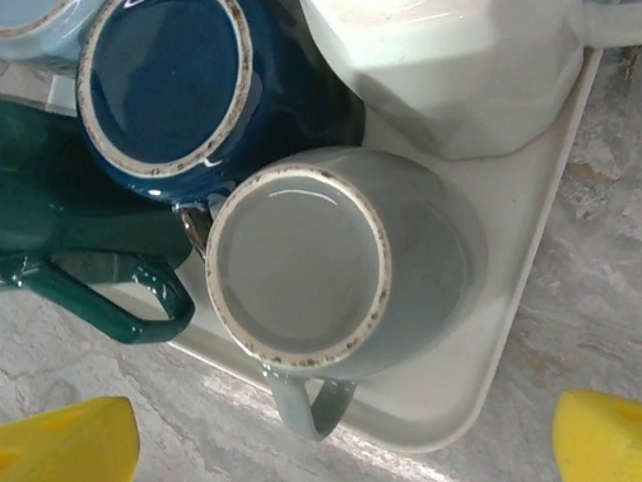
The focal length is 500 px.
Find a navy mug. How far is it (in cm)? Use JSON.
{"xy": [166, 69], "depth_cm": 16.5}
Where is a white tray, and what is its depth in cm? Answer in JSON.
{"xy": [469, 353], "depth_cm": 20.8}
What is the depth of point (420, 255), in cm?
13.7
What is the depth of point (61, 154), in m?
0.184
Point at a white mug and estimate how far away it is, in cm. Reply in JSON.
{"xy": [452, 37], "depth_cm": 11.1}
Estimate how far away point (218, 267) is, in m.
0.135
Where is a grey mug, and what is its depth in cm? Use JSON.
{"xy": [299, 260], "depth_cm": 12.9}
